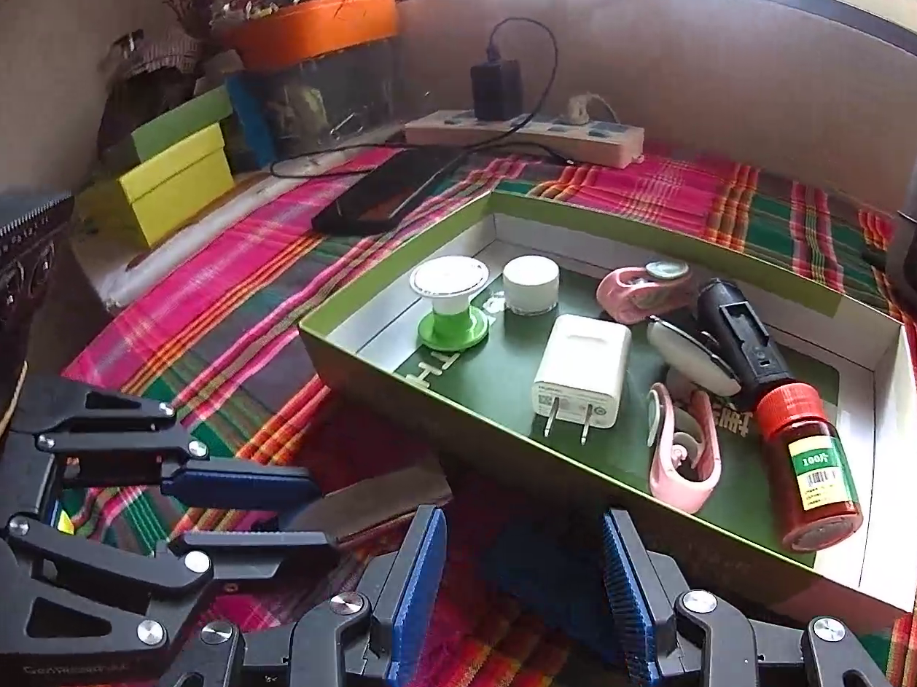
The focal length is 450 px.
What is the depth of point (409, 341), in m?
0.209
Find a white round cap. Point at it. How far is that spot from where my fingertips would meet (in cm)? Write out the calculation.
Where the fingertips would meet: pixel (521, 527), depth ≈ 12.9 cm
White round cap: pixel (532, 284), depth ≈ 20.4 cm
Ahead = object depth − fingertip depth = 20.4 − 12.9 = 7.5 cm
Right of the fingertips ≈ 0.6 cm
Down from the fingertips ≈ -9.2 cm
Straight-line distance = √(ahead² + right² + down²) = √(7.5² + 0.6² + (-9.2)²) = 11.9 cm
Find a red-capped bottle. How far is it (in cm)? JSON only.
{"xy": [813, 462], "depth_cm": 12.1}
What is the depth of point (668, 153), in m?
0.395
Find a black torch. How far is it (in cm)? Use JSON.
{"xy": [740, 339], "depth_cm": 16.9}
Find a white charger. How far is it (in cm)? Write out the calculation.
Pixel: (583, 371)
Edges: (537, 371), (623, 386)
Size in the image = √((623 − 537)² + (386 − 371)²) = 87 px
True size ≈ 3.2 cm
Depth = focal length × true size ÷ size in the image = 450 × 3.2 ÷ 87 = 16.6 cm
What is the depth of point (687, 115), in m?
0.385
